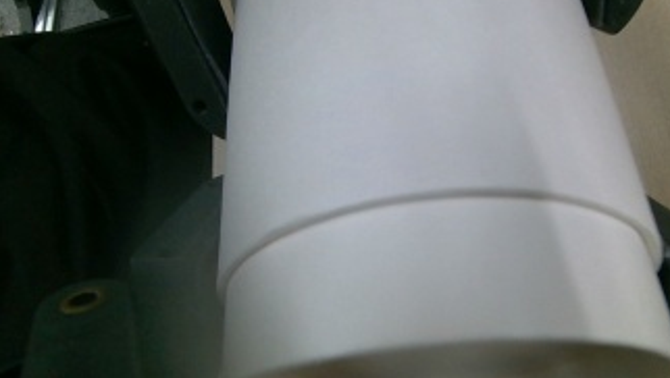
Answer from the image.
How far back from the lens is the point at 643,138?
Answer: The depth is 0.149 m.
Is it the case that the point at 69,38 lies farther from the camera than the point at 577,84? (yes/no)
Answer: Yes.
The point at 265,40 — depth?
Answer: 0.068 m.
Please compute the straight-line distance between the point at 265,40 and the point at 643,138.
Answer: Close to 0.144 m.
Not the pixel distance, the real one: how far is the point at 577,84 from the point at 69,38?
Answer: ~0.294 m
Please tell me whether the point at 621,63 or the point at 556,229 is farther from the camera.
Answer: Probably the point at 621,63.
